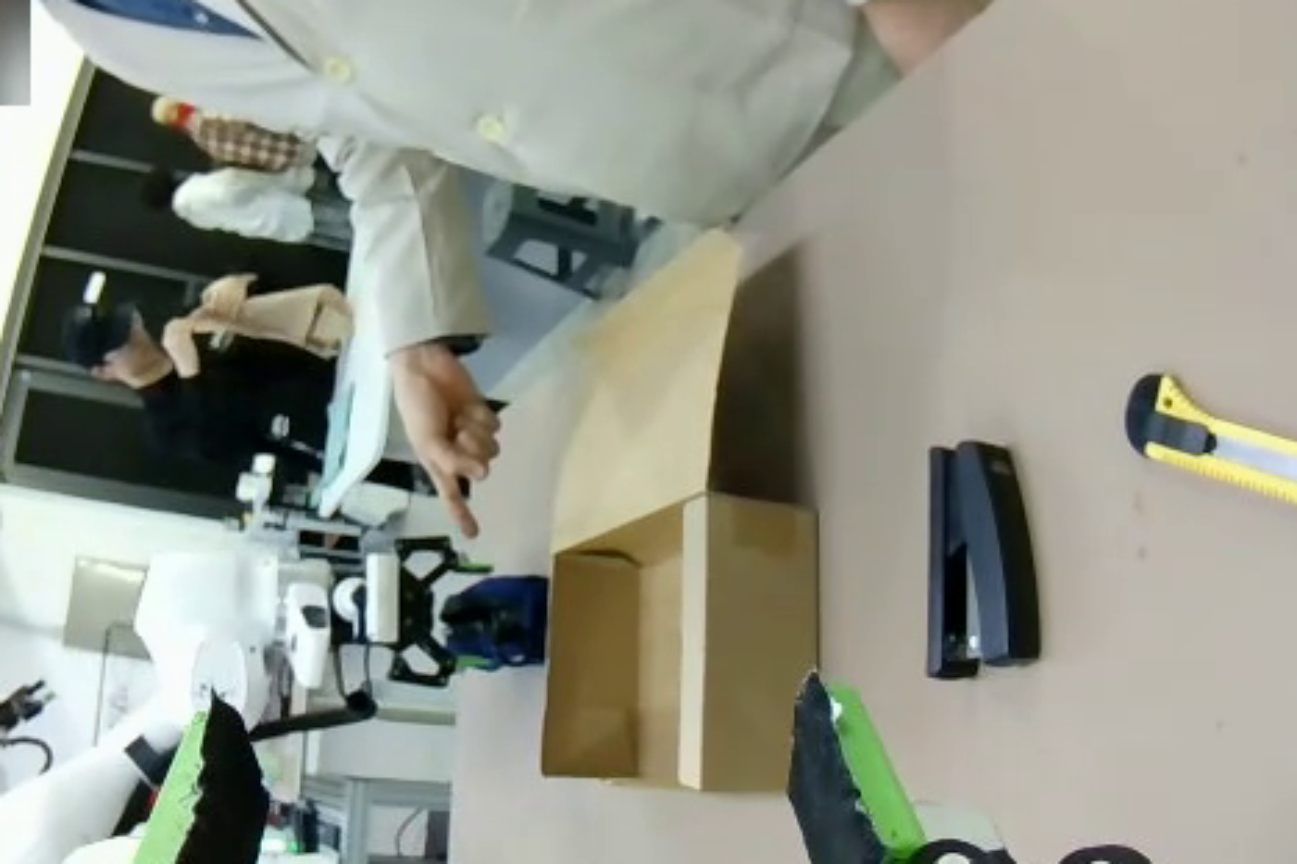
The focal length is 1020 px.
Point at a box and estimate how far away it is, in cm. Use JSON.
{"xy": [717, 615], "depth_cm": 59.0}
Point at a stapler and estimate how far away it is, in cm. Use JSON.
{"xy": [978, 501], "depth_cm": 46.9}
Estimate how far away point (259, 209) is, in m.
5.527
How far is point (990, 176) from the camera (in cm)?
52.3
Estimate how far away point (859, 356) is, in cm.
62.0
